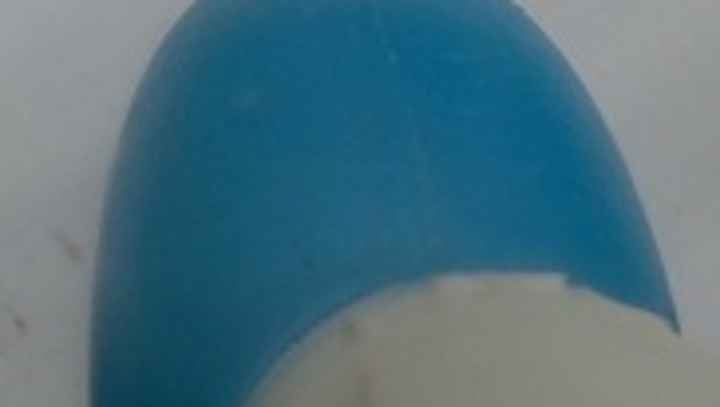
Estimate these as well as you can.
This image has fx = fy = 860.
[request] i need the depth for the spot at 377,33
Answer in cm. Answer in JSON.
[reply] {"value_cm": 7.5}
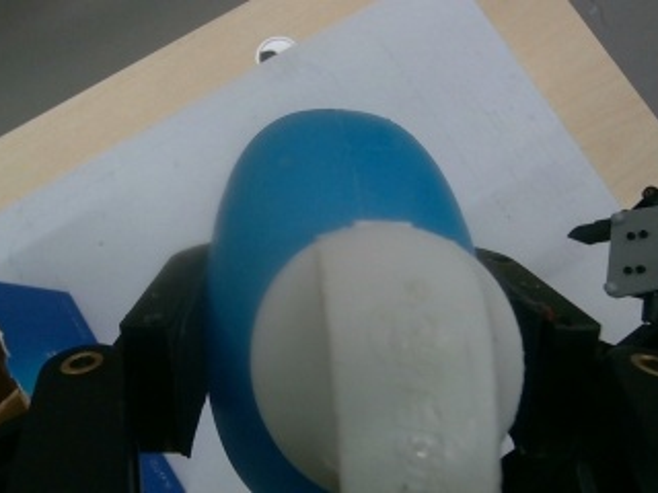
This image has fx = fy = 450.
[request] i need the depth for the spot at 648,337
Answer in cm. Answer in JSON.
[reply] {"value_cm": 30.7}
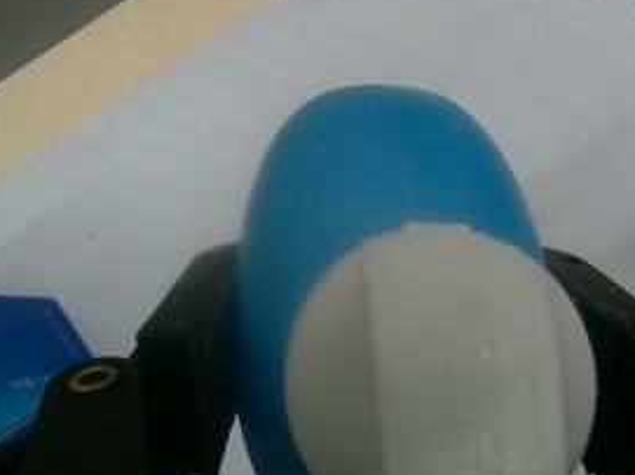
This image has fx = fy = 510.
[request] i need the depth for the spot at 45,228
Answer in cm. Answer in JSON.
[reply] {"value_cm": 45.3}
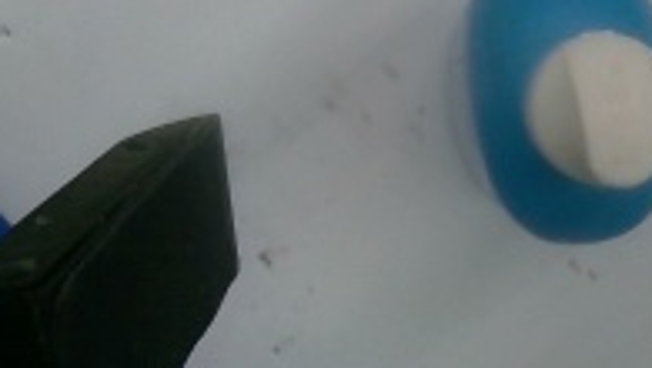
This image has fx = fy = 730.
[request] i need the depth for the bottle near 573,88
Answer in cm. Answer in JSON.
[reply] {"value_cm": 14.3}
